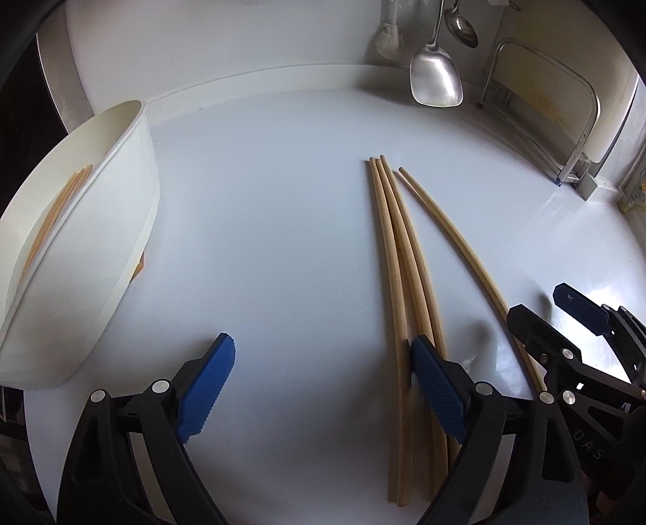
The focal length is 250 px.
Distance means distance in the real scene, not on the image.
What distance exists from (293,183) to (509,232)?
18.1 cm

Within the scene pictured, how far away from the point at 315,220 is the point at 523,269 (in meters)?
0.162

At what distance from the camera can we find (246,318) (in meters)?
0.125

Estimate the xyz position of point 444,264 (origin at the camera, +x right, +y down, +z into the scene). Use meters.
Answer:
(0.077, -0.003, 0.144)

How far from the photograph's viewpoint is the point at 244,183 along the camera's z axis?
7.08 inches

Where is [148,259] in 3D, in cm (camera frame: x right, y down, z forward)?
(-12.3, -0.7, 14.4)

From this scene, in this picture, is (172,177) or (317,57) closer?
(172,177)

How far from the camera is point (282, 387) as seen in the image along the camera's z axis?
0.354ft

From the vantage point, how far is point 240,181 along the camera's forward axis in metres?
0.181

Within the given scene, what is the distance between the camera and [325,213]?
6.42 inches

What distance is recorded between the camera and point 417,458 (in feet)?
0.284

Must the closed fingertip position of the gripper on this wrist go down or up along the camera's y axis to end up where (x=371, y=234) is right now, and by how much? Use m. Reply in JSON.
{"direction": "up", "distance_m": 0.057}

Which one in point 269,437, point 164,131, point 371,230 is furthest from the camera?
point 164,131

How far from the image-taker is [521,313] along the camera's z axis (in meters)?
0.102

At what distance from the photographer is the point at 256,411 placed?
10.1cm

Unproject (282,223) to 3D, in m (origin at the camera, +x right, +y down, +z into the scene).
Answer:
(-0.027, -0.030, 0.158)

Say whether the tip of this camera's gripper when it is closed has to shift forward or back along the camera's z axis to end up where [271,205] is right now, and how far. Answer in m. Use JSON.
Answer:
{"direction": "forward", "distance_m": 0.036}

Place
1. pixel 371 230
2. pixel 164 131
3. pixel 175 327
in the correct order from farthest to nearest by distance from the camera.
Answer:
1. pixel 164 131
2. pixel 371 230
3. pixel 175 327

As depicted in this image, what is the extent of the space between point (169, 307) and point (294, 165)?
0.471 ft

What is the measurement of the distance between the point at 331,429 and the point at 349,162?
191 millimetres

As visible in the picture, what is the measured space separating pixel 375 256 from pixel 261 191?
3.79 inches

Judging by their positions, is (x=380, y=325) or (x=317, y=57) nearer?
(x=380, y=325)

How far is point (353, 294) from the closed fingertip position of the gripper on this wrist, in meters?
0.027

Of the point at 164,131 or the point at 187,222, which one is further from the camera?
the point at 164,131

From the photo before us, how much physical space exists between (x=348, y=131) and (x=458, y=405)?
24.4 centimetres

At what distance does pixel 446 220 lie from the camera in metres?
0.160

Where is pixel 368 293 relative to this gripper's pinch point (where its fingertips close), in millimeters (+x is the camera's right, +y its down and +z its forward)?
(25, -22, 3)
